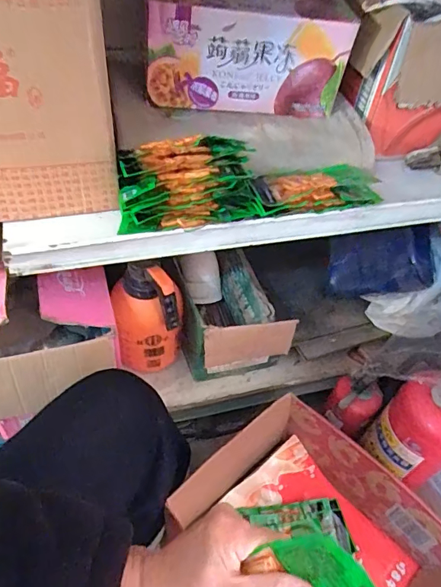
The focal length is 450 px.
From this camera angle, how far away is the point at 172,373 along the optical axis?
90.2cm

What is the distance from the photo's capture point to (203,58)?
66.3 cm

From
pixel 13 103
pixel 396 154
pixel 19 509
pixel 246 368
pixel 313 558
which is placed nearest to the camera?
pixel 313 558

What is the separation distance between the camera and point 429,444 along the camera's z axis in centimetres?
67.3

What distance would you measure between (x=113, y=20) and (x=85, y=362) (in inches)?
20.50

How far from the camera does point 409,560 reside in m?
0.769

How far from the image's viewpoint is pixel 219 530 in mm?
295

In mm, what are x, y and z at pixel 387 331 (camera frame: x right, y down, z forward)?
(328, 75, 886)

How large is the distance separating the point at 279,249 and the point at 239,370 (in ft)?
0.986

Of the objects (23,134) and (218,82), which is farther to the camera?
(218,82)

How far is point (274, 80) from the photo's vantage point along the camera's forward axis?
2.277ft

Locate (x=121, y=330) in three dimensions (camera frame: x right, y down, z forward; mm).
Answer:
(-172, 65, 788)

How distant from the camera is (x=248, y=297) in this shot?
2.813 ft

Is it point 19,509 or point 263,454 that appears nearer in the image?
point 19,509

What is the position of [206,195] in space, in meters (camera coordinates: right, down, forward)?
(-0.018, -0.129, 0.608)

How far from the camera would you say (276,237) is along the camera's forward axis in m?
0.657

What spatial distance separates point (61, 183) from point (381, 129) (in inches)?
20.33

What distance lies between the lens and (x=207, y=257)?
0.926 metres

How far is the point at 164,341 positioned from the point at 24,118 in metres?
0.418

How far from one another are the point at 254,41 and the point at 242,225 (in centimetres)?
25.9

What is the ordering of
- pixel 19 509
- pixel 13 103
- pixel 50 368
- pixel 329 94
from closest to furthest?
pixel 19 509
pixel 13 103
pixel 50 368
pixel 329 94

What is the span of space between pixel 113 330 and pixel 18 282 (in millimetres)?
179

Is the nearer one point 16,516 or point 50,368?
point 16,516
